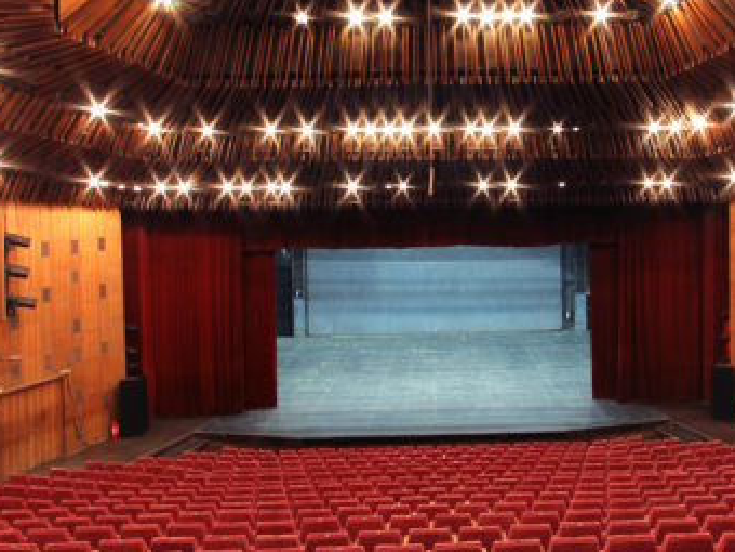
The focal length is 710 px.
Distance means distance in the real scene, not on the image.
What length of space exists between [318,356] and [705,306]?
41.1 feet

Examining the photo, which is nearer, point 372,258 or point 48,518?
point 48,518

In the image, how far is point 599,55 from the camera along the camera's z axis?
972 cm

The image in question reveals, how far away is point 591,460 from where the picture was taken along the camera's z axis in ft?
32.5

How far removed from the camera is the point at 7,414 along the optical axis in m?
13.4

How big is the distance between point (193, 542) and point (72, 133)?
25.8 feet

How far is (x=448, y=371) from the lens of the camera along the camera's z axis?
2080 centimetres

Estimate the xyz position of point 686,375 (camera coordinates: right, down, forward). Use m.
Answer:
(8.02, 2.52, 17.24)

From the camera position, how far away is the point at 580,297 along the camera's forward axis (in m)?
27.4

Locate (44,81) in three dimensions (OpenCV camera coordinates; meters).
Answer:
(-3.97, -2.43, 9.39)

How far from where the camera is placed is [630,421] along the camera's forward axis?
49.5 ft

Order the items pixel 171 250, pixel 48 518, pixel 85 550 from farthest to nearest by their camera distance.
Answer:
pixel 171 250, pixel 48 518, pixel 85 550

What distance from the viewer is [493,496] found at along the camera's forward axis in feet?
24.7

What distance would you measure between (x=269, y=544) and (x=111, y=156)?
938 centimetres

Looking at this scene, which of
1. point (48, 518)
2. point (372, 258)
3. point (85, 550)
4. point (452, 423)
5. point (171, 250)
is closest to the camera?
point (85, 550)

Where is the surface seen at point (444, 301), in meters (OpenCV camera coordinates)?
(3.06, 1.01, 27.99)

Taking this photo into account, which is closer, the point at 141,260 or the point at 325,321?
the point at 141,260

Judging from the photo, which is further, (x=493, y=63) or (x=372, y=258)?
(x=372, y=258)

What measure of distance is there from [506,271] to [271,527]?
73.8 feet

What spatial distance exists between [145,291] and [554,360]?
12047 millimetres

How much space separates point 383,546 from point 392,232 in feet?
42.9

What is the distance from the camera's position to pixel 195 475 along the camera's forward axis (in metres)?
10.2

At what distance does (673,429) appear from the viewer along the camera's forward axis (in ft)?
49.5
